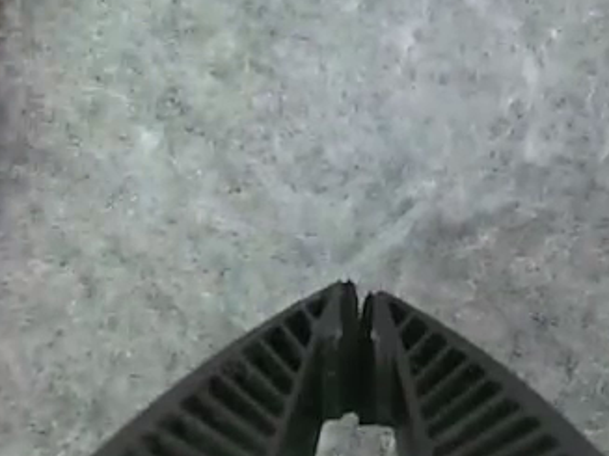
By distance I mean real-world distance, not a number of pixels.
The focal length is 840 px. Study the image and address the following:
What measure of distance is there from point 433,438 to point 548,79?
10.7 centimetres

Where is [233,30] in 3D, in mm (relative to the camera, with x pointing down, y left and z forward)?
(-42, 15, 182)

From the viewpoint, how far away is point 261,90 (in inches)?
7.10

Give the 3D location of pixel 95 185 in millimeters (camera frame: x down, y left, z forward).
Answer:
(-9, 42, 177)

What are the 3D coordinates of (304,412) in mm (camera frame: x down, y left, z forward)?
(24, 0, 113)

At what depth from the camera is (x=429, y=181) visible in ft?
0.58

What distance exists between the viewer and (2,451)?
0.17 metres

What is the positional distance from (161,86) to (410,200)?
0.189 feet

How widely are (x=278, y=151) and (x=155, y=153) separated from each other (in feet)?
0.08

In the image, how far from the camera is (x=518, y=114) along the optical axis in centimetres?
18.0

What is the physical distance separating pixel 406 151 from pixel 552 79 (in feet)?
0.12

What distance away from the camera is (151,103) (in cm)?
17.9

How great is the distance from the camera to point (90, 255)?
0.572 ft

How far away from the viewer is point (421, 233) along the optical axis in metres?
0.18

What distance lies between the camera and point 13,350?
0.562 feet

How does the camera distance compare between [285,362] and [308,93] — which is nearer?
[285,362]

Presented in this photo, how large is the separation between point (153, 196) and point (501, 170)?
0.07m

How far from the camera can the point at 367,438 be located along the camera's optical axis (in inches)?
6.66

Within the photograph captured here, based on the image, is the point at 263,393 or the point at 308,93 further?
the point at 308,93

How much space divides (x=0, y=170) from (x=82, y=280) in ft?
0.09
